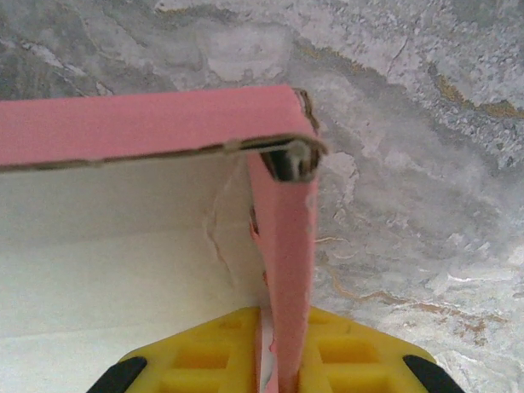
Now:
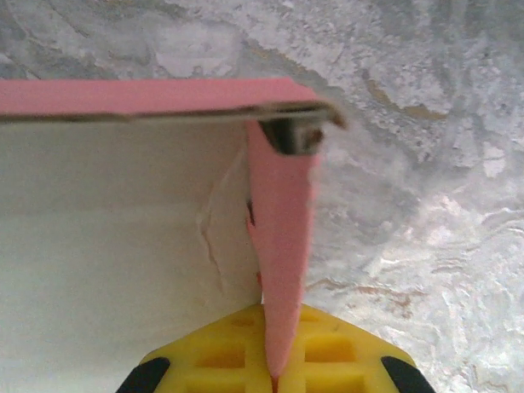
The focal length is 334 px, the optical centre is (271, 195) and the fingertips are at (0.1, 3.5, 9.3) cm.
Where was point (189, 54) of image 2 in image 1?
[240, 57]
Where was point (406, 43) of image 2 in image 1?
[485, 30]
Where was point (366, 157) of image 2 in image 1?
[432, 161]
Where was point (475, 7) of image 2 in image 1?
out of view
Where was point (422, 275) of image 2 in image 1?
[500, 298]
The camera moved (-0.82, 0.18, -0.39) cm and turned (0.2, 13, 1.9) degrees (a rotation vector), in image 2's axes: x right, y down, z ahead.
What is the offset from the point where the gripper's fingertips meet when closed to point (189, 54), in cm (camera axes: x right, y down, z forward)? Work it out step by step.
Same point in image 1: (240, 57)
Lens distortion: small
With the camera's turn undone = (240, 57) rotated by (-0.2, -13, -1.9) degrees = (156, 54)
Disparity in x = 156 − 189 = -33 px
Pixels from centre = 156 − 271 = -115 px
Depth = (focal length × move right − pixels from centre × move ahead) / disparity = (334 × (-0.82) − (-115) × (-0.39)) / (-33) = (-273.88 − 44.85) / (-33) = -318.73 / (-33) = 9.7 cm
Right of the camera = (x − centre x) × depth / focal length = (189 − 271) × 9.7 / 334 = -2.4 cm
Down from the camera = (y − centre y) × depth / focal length = (54 − 195) × 9.7 / 334 = -4.1 cm
From the fingertips = (right, down, depth) − fingertips = (-2.4, -4.1, 9.7) − (0.1, 3.5, 9.3) = (-2.5, -7.6, 0.4) cm
Would closing now pinch that exact spot? no
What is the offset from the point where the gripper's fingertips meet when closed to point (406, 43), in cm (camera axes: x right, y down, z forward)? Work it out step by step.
Same point in image 1: (485, 30)
Lens distortion: small
With the camera's turn undone = (485, 30) rotated by (-0.2, -13, -1.9) degrees = (385, 43)
Disparity in x = 385 − 406 = -21 px
Pixels from centre = 385 − 271 = 114 px
Depth = (focal length × move right − pixels from centre × move ahead) / disparity = (334 × (-0.82) − 114 × (-0.39)) / (-21) = (-273.88 − (-44.46)) / (-21) = -229.42 / (-21) = 10.9 cm
Right of the camera = (x − centre x) × depth / focal length = (406 − 271) × 10.9 / 334 = 4.4 cm
Down from the camera = (y − centre y) × depth / focal length = (43 − 195) × 10.9 / 334 = -5.0 cm
From the fingertips = (right, down, depth) − fingertips = (4.4, -5.0, 10.9) − (0.1, 3.5, 9.3) = (4.3, -8.5, 1.6) cm
Would closing now pinch that exact spot? no
